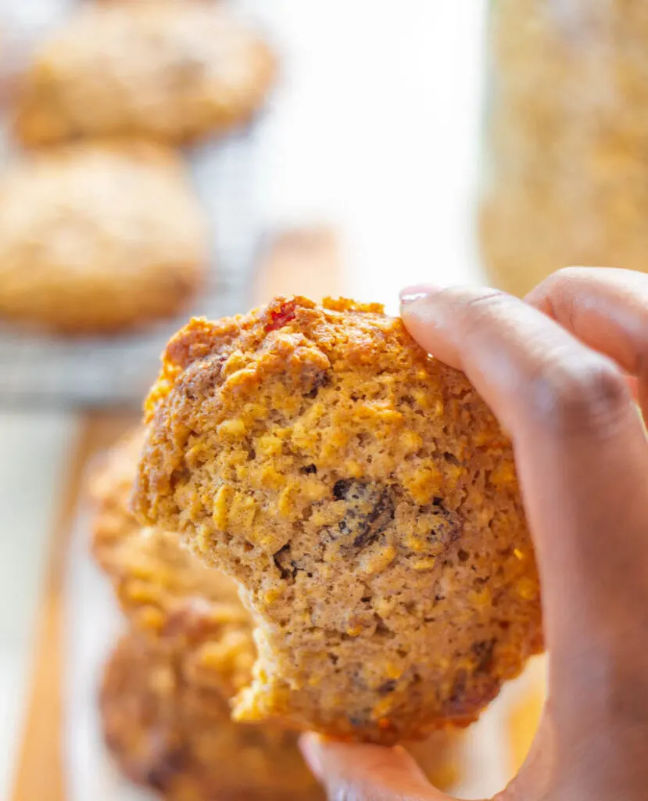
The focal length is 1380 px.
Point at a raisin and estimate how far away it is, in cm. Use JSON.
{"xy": [363, 511], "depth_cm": 23.1}
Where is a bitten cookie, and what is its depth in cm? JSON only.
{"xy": [345, 515], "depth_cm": 23.1}
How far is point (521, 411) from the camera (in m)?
0.202
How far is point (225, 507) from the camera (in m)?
0.231
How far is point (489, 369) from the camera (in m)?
0.209
